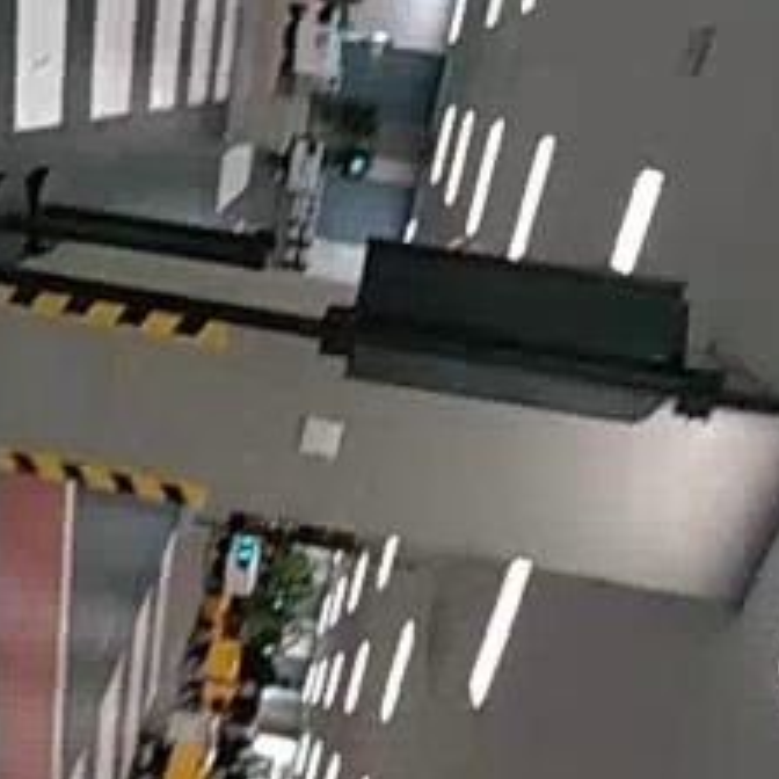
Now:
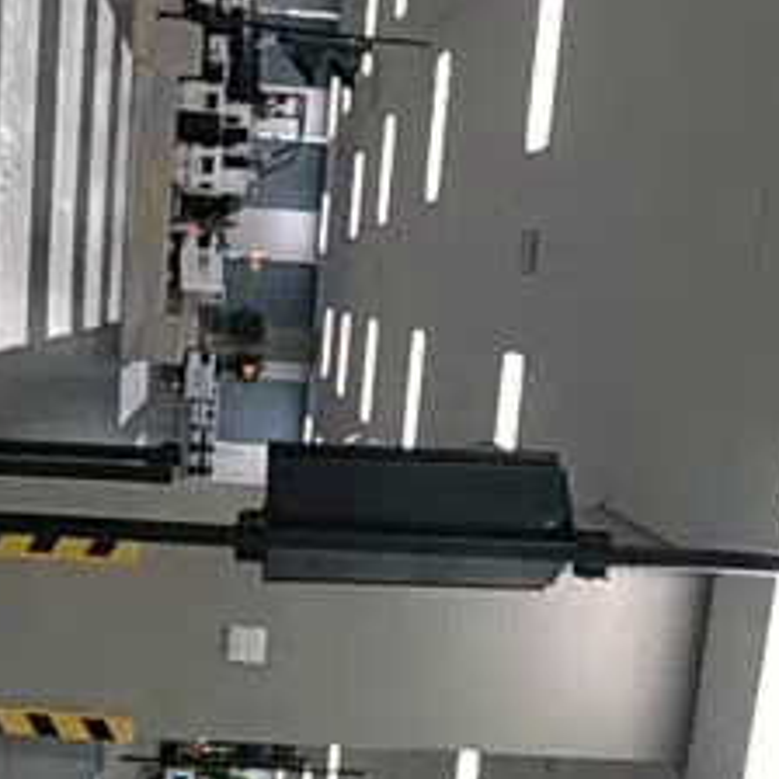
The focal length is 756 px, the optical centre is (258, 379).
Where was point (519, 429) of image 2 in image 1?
[641, 255]
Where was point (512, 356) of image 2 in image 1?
[650, 174]
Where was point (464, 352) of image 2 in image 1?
[595, 165]
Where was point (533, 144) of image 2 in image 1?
out of view
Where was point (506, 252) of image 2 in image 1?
[668, 51]
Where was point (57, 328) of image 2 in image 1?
[160, 100]
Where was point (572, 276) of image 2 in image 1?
[742, 85]
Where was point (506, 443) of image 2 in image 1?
[623, 268]
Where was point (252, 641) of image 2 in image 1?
[326, 436]
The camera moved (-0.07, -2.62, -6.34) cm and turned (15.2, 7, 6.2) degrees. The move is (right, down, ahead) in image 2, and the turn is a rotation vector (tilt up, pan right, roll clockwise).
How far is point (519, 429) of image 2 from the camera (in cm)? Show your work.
In image 1: (641, 255)
Lens distortion: small
Without the rotation = (641, 255) rotated by (-15.2, -7, -6.2) degrees = (523, 425)
Parallax in x = 523 - 519 = 4 px, too small to triangulate
Depth ≈ 434.3 cm
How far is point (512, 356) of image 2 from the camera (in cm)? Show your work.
In image 1: (650, 174)
Lens distortion: small
Without the rotation = (650, 174) rotated by (-15.2, -7, -6.2) degrees = (515, 352)
Parallax in y = 352 - 356 = -4 px, too small to triangulate
Depth ≈ 449.9 cm
